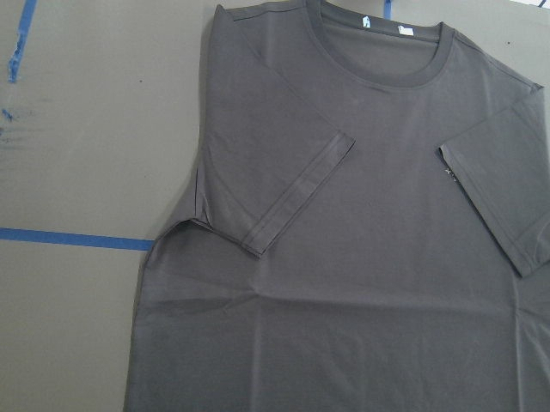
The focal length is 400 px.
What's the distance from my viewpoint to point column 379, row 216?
It's 42.7 cm away.
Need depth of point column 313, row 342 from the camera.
Close to 37.5 cm.
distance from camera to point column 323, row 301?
Its depth is about 38.7 cm.
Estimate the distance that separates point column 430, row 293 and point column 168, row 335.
Approximately 26.3 cm.
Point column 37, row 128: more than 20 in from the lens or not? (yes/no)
no
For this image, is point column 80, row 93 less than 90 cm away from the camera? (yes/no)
yes
